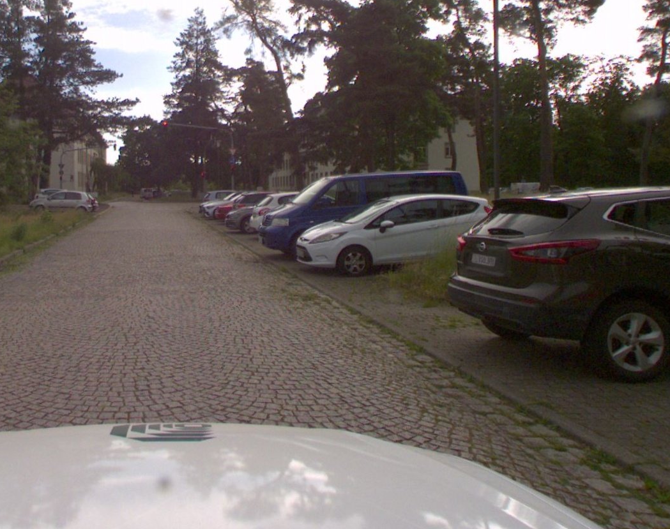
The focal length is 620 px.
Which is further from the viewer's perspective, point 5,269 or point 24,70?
point 24,70

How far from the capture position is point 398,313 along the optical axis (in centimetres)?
867

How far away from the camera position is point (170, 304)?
808 cm

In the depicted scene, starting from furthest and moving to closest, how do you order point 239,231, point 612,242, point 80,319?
1. point 239,231
2. point 80,319
3. point 612,242

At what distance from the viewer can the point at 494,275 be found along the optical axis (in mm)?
6497

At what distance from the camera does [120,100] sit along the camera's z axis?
54.0 m

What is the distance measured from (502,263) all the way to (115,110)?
55.8m

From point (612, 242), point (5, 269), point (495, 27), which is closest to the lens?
point (612, 242)

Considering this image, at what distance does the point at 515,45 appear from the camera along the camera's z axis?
65544 millimetres

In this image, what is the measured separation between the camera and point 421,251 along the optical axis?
12.6m

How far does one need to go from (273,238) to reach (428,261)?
180 inches

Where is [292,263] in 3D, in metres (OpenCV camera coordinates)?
(-1.03, -0.01, 13.73)

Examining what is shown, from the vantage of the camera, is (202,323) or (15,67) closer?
(202,323)

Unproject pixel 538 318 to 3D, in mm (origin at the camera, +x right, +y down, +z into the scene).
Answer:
(1560, 409, 5968)

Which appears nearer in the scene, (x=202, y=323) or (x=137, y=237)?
(x=202, y=323)

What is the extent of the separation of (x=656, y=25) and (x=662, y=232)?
231ft

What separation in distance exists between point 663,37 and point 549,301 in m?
74.0

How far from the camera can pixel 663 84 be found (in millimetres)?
70766

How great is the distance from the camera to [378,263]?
12.3 meters

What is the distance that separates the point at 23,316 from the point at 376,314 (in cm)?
441

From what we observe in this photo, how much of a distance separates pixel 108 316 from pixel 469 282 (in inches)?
154

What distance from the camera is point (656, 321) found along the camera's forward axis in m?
6.15

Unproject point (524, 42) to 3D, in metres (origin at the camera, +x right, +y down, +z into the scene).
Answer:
(17.44, -21.61, 66.36)
